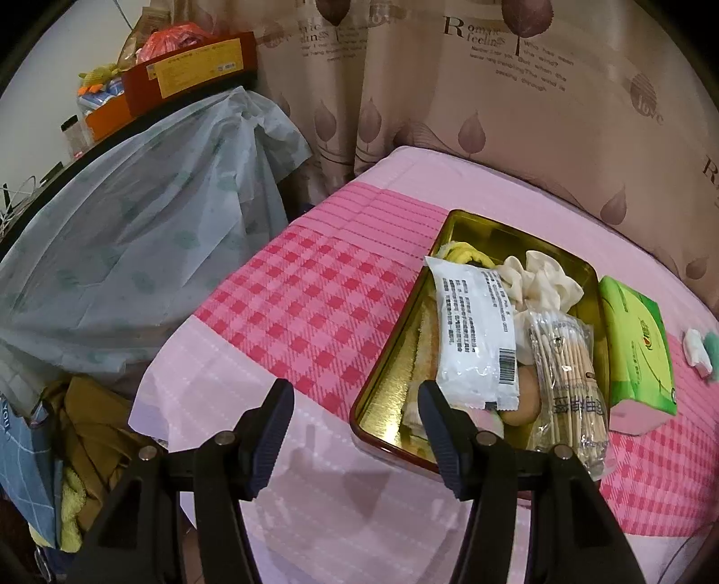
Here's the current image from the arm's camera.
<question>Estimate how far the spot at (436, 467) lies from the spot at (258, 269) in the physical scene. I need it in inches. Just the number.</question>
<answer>9.8</answer>
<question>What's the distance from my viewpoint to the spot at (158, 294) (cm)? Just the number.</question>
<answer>54.5</answer>
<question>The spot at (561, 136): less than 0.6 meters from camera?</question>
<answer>Yes.</answer>
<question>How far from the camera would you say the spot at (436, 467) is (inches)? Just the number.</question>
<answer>5.2</answer>
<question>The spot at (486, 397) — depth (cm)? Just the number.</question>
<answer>14.4</answer>
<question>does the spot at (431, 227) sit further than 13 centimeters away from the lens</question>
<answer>Yes.</answer>
